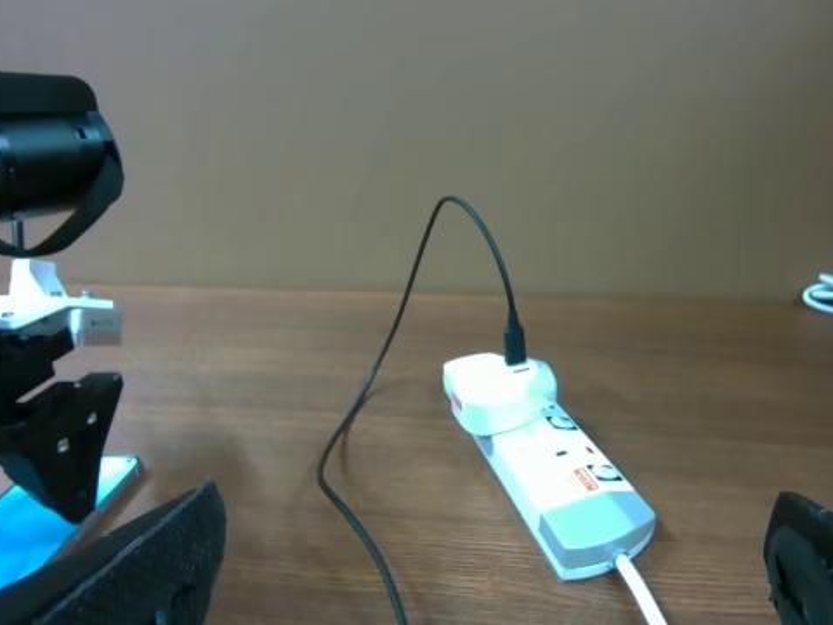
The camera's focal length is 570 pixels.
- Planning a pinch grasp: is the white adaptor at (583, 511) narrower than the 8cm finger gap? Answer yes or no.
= yes
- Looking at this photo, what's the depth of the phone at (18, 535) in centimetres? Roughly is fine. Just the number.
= 32
